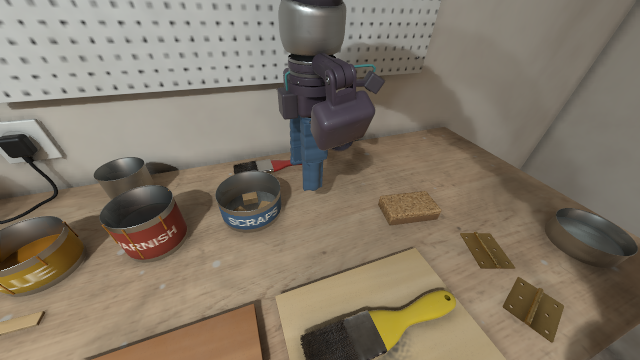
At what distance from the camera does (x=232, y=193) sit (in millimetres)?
508

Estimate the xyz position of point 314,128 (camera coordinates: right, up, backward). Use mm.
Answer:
(-7, 62, -281)

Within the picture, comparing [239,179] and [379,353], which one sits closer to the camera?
[379,353]

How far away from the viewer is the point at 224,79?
0.495 meters

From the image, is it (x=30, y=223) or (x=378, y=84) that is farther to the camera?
(x=30, y=223)

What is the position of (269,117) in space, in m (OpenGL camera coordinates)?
(-0.130, 0.161, -0.605)

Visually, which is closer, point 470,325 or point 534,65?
point 470,325

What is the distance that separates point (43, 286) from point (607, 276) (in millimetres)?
904

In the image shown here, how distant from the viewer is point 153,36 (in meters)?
0.416

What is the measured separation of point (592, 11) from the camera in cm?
78.7

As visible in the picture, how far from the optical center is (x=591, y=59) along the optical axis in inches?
36.96

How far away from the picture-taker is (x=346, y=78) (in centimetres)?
23.3

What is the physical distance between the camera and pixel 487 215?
507 millimetres

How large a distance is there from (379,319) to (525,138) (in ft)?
4.173

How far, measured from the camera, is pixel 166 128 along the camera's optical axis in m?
0.534

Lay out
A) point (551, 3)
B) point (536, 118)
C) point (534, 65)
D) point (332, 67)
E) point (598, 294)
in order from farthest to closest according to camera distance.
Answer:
point (536, 118) > point (534, 65) > point (551, 3) > point (598, 294) > point (332, 67)

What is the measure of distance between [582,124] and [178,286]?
1.570m

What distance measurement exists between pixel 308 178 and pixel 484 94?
2.637 feet

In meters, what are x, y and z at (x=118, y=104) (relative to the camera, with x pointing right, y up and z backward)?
(-0.409, 0.153, -0.475)

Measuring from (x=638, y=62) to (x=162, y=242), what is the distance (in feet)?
5.200

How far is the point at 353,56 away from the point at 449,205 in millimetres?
415

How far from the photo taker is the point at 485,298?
364mm

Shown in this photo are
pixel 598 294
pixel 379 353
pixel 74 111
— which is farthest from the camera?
pixel 74 111
